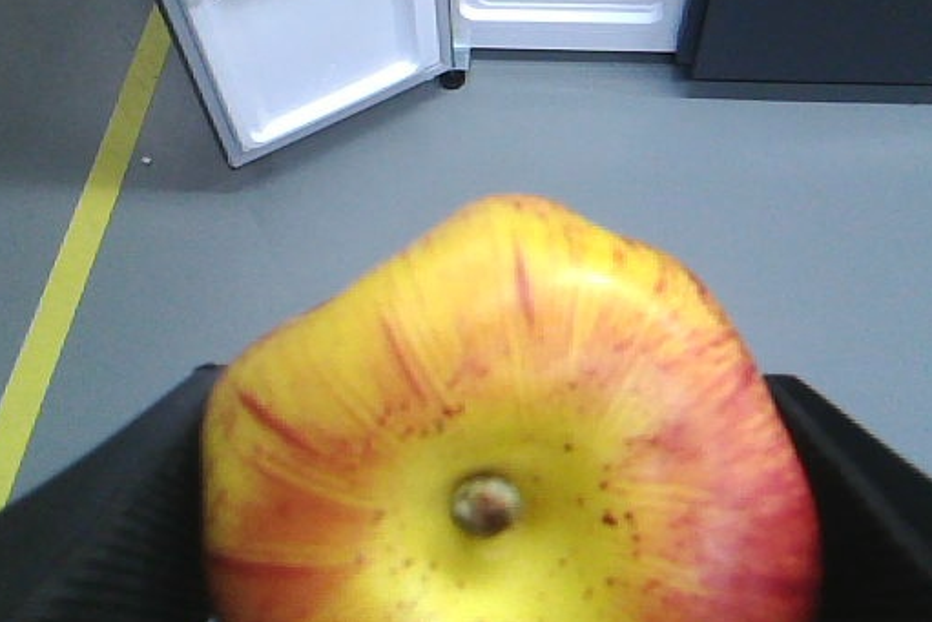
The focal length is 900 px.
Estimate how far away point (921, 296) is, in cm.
124.4
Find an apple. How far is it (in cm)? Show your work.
Position in the image: (511, 458)
Edges: (203, 435), (787, 435)
Size in the image = 787 − 203 = 584 px
Physical size ≈ 6.3 cm
Depth = focal length × physical size ÷ size in the image = 900 × 6.3 ÷ 584 = 9.7 cm
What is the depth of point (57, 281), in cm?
127.4
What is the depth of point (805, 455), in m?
0.10
